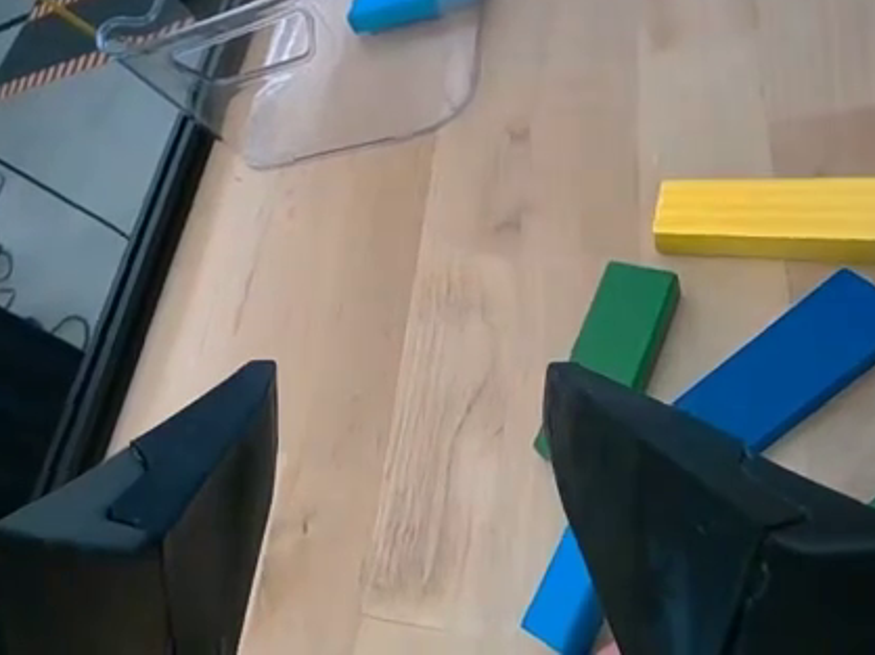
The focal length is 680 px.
(1) quick one: does the dark blue block at pixel [850, 323] move right or left to get to the green bar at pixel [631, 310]?
Solution: Left
(2) Is the yellow block at pixel [790, 218] within 9 cm of the gripper fingertips along a straight line?
Solution: No
(3) Judging by the image, which way, down or up, should the yellow block at pixel [790, 218] go to reach the dark blue block at pixel [850, 323]?
Solution: Down
(4) Is a 20 cm forward movement of the gripper going to undershoot the green bar with the fingertips?
Solution: No
